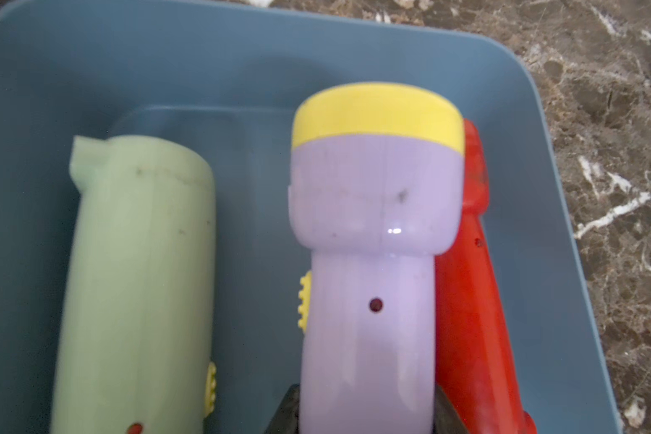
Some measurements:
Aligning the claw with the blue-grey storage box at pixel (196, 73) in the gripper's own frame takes 65 millimetres left and 93 millimetres up.
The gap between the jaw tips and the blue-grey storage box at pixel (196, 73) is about 131 millimetres.
